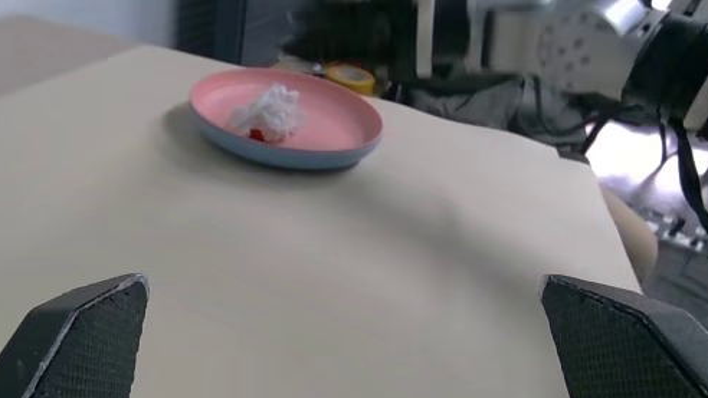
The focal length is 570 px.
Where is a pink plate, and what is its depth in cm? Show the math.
Pixel: (341, 130)
Opposite edges: (191, 100), (379, 138)
Span in the image = sqrt((379 - 191)^2 + (138 - 100)^2) = 192 px
True span ≈ 18.3 cm
Depth = focal length * true span / span in the image = 570 * 18.3 / 192 = 54.3 cm
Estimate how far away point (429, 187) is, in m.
0.52
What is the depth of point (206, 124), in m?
0.49
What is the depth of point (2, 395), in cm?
6.2
